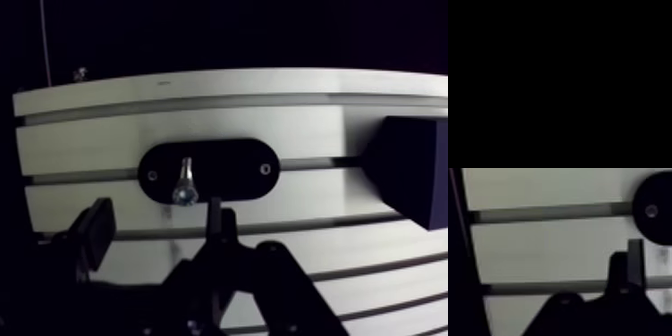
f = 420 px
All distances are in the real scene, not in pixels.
range point (x=493, y=227) to point (x=530, y=231): 0.025 m
estimated depth of point (x=557, y=286): 0.279 m
distance camera to point (x=545, y=193): 0.257 m
